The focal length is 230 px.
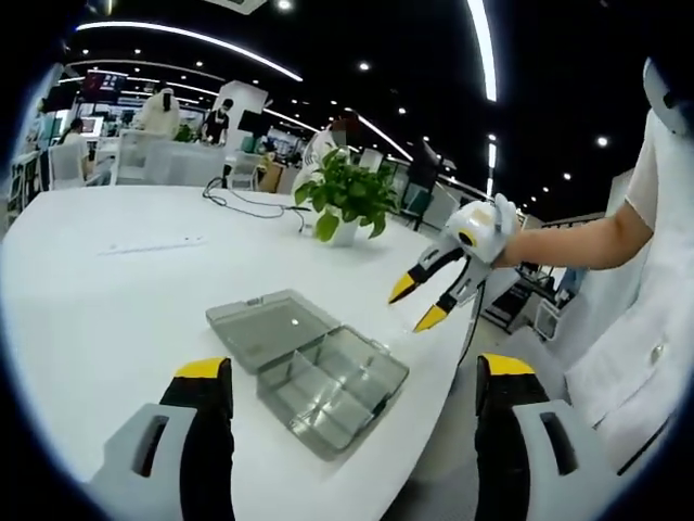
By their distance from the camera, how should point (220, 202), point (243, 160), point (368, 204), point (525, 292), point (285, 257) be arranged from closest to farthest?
point (285, 257) < point (368, 204) < point (220, 202) < point (525, 292) < point (243, 160)

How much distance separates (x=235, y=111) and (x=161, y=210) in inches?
189.07

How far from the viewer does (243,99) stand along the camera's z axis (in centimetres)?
368.4

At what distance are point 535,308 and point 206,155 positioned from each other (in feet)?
11.006

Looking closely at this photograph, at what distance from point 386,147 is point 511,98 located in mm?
3612

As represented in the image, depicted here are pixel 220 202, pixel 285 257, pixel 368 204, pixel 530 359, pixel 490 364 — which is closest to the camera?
pixel 490 364

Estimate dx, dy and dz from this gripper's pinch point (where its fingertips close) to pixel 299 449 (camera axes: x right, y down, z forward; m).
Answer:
(-0.056, 0.130, 0.048)

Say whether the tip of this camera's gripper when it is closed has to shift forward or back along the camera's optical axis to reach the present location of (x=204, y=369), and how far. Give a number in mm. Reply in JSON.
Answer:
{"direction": "back", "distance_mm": 46}

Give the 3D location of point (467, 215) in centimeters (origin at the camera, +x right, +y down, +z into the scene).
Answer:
(13.0, -4.9, 23.1)

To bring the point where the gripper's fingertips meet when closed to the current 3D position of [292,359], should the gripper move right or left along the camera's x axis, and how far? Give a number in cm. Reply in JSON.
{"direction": "left", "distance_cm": 7.2}

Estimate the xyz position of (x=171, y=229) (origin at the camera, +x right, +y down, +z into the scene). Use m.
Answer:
(-0.454, -0.075, 0.441)

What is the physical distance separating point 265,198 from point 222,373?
1141 mm

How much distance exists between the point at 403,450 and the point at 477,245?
256mm

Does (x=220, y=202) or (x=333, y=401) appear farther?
(x=220, y=202)

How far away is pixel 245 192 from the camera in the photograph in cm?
103.9

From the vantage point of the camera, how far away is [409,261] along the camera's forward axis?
94.5 centimetres

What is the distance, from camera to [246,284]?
0.389 m

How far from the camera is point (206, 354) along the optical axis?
0.222 metres

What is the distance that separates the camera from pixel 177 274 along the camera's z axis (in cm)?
32.1

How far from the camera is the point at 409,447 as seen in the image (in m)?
0.197

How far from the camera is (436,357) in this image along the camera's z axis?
0.387 meters

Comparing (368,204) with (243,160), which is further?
(243,160)

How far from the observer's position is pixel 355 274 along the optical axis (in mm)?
620

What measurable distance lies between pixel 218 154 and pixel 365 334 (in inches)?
44.95

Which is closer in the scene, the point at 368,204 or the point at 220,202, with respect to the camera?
the point at 368,204

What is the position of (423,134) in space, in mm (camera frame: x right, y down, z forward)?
(1599, -2817, 4419)

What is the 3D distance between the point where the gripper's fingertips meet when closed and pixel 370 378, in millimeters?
210
